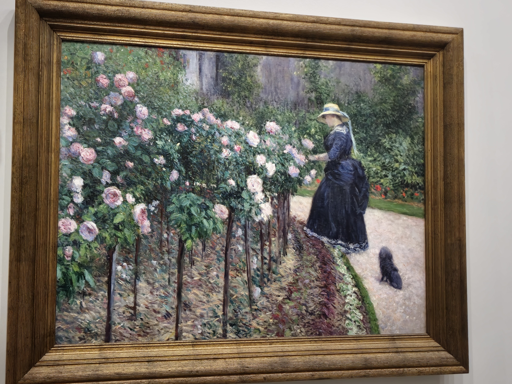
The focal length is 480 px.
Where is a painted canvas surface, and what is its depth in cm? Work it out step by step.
Location: (237, 195)
Opposite edges: (61, 190), (422, 203)
Apparent size = √((422 − 61)² + (203 − 190)²) = 361 px
Actual size ≈ 115.0 cm
Depth = focal length × actual size ÷ apparent size = 480 × 115.0 ÷ 361 = 152.9 cm
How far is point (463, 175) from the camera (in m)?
1.608
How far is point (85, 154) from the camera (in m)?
1.460
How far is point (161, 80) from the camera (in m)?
1.500
